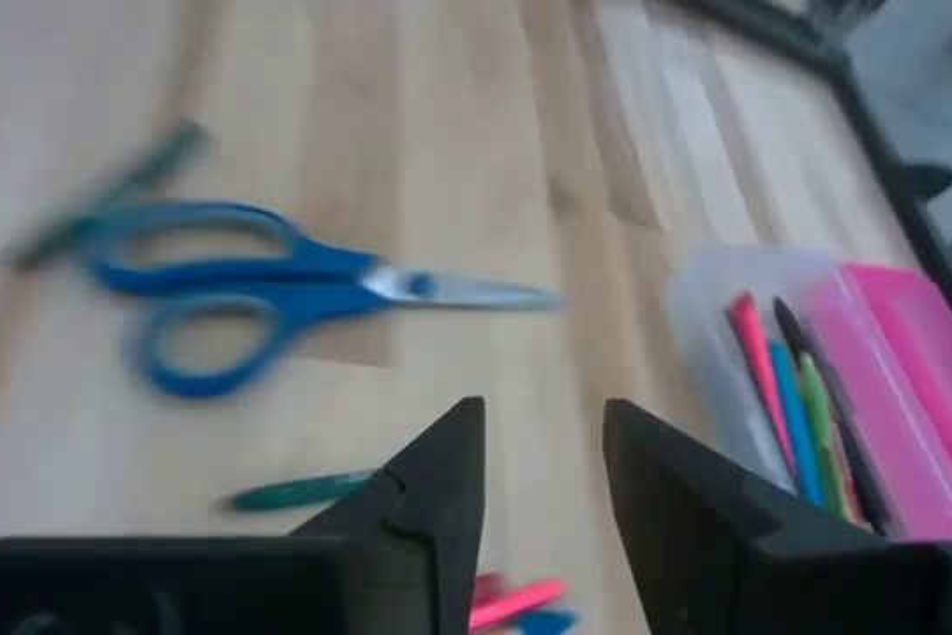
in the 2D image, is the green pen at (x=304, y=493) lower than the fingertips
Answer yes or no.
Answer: Yes.
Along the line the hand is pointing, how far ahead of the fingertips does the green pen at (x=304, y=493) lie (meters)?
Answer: 0.060
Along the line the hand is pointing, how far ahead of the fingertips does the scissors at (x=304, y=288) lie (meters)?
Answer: 0.111
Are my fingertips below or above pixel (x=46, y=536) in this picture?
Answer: Above.
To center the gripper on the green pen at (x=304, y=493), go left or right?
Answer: left
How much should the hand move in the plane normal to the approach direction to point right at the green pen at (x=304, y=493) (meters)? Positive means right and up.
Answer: -0.073, -0.063
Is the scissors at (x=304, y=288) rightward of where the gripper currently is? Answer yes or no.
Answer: No.
